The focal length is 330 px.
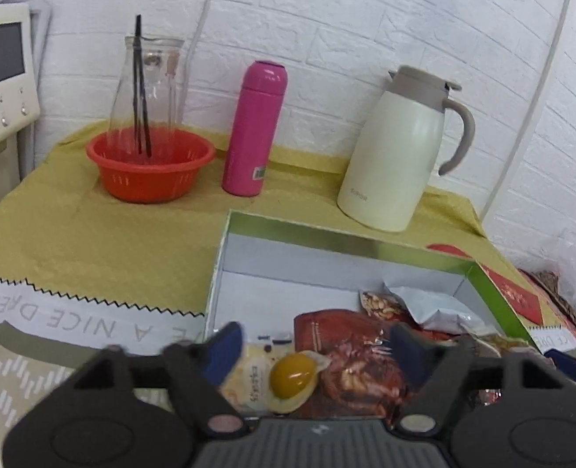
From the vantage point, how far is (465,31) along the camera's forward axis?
0.444 metres

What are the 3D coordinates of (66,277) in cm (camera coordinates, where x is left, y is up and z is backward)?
(20.8, -3.7, -25.3)

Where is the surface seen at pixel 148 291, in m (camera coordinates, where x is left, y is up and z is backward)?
(0.126, -0.049, -0.271)

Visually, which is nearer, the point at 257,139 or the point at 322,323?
the point at 322,323

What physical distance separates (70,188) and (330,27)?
1.476 feet

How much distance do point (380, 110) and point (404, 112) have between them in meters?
0.039

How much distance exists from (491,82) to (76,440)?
2.326 ft

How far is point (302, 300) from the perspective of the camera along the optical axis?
311mm

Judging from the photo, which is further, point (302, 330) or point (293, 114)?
point (293, 114)

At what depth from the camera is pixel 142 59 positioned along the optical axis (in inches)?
12.54

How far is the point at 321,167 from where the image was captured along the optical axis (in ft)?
1.829

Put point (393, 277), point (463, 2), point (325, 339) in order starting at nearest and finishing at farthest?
point (325, 339), point (393, 277), point (463, 2)

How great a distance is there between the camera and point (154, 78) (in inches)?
13.62

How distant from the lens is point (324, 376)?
0.175m

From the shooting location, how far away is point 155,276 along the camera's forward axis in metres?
0.290

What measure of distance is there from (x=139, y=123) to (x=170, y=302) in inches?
9.43

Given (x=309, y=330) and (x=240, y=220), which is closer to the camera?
(x=309, y=330)

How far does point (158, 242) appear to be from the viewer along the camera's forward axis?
33.3cm

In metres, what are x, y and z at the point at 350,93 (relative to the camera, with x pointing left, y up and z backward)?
(-0.099, 0.234, -0.503)

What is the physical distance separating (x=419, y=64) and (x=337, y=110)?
169mm

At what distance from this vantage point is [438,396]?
0.061m

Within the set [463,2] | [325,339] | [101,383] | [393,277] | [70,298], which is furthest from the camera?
[463,2]

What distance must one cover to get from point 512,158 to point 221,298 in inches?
26.04
